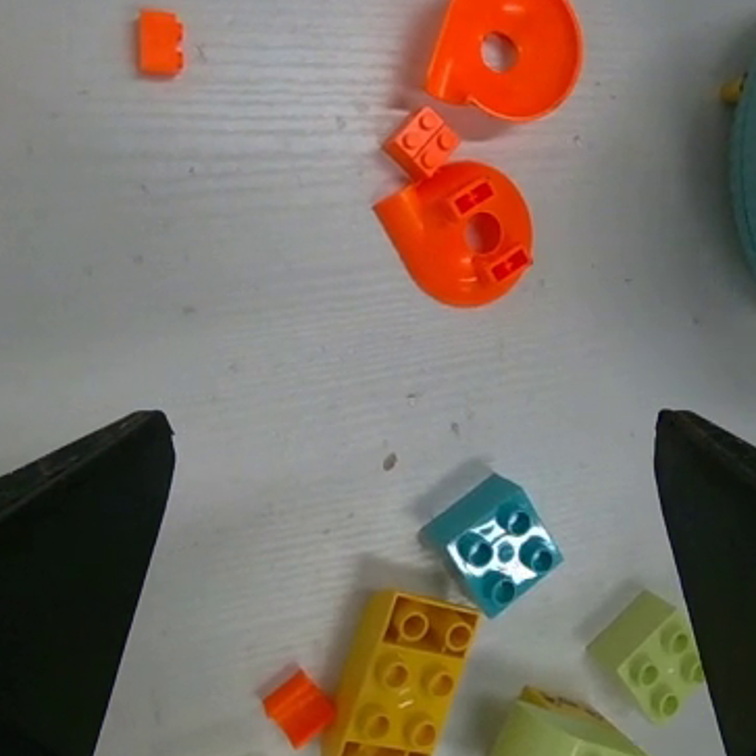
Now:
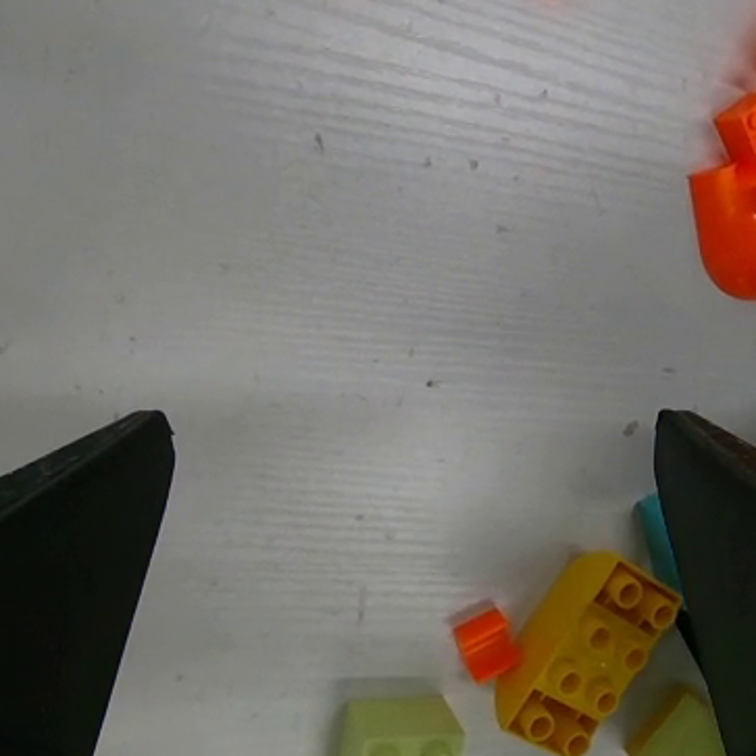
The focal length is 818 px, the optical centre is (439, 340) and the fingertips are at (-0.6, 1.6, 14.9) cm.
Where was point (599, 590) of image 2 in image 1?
[386, 628]
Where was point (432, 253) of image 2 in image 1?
[120, 353]
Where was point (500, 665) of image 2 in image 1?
[317, 724]
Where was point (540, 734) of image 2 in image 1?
out of view
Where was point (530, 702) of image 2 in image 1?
out of view
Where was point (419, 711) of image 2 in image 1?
out of view
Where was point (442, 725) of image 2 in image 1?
out of view
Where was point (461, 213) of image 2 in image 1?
[139, 307]
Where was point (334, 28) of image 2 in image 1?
out of view
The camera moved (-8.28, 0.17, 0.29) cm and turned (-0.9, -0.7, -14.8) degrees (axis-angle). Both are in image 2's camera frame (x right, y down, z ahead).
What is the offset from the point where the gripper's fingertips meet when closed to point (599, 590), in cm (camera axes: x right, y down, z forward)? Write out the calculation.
In image 1: (386, 628)
Lens distortion: small
With the camera's turn undone = (386, 628) rotated by (0.9, 0.7, 14.8) degrees = (326, 592)
Parallax in x = 326 - 599 = -273 px
Pixels from centre = 326 - 439 = -113 px
Depth = (focal length × move right - pixels from centre × move ahead) / parallax = (818 × (-8.28) - (-113) × 0.29) / (-273) = (-6773.04 - (-32.77)) / (-273) = -6740.27 / (-273) = 24.7 cm
Right of the camera = (x - centre x) × depth / focal length = (599 - 439) × 24.7 / 818 = 4.8 cm
Down from the camera = (y - centre y) × depth / focal length = (590 - 340) × 24.7 / 818 = 7.5 cm
Offset = (right, down, depth) - fingertips = (4.8, 7.5, 24.7) - (-0.6, 1.6, 14.9) = (5.4, 5.9, 9.8) cm
Would the fingertips close on that exact spot? no
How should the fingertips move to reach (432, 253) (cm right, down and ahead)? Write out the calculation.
In image 1: (120, 353)
Lens distortion: small
With the camera's turn undone = (120, 353) rotated by (0.9, 0.7, 14.8) degrees = (140, 260)
Parallax in x = 140 - 432 = -292 px
Pixels from centre = 140 - 439 = -299 px
Depth = (focal length × move right - pixels from centre × move ahead) / parallax = (818 × (-8.28) - (-299) × 0.29) / (-292) = (-6773.04 - (-86.71)) / (-292) = -6686.33 / (-292) = 22.9 cm
Right of the camera = (x - centre x) × depth / focal length = (432 - 439) × 22.9 / 818 = -0.2 cm
Down from the camera = (y - centre y) × depth / focal length = (253 - 340) × 22.9 / 818 = -2.4 cm
Offset = (right, down, depth) - fingertips = (-0.2, -2.4, 22.9) - (-0.6, 1.6, 14.9) = (0.4, -4.0, 8.0) cm
Would the fingertips close on that exact spot? no
